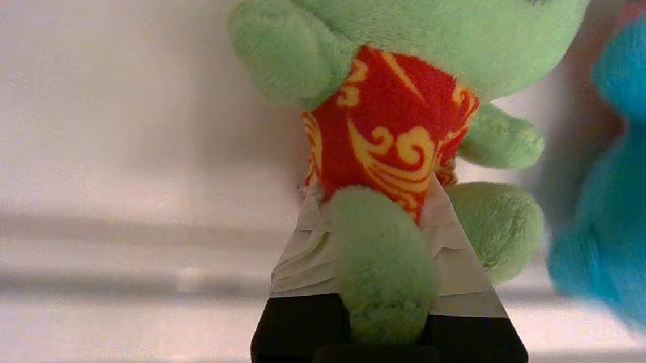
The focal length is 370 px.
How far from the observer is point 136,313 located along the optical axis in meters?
0.170

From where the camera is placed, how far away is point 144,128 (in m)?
0.158

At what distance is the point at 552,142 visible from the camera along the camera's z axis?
0.202m

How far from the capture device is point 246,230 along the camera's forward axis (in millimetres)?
177

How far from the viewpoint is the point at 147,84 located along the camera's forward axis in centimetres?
15.6

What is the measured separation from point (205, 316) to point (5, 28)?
0.470ft

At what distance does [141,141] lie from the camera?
6.22 inches

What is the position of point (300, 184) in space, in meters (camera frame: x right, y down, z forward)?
(-0.010, 0.002, 0.176)

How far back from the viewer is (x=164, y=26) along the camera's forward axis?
0.511 ft

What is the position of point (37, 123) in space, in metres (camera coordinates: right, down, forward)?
(-0.113, -0.023, 0.148)

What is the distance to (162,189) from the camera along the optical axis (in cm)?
16.4

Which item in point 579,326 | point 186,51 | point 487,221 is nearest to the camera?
point 487,221

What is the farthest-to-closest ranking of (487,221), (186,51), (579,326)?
(579,326) → (186,51) → (487,221)

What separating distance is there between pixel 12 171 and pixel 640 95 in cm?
26.6

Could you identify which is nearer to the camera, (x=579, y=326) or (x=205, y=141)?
(x=205, y=141)

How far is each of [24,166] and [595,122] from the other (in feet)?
0.940

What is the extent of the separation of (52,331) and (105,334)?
0.069ft

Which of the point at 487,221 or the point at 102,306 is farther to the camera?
the point at 102,306

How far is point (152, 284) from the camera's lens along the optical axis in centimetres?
17.0

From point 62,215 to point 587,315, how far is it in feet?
1.008

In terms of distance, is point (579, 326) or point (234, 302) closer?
point (234, 302)

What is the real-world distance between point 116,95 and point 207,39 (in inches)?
1.75

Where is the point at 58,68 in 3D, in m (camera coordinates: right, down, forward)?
(-0.104, -0.045, 0.148)
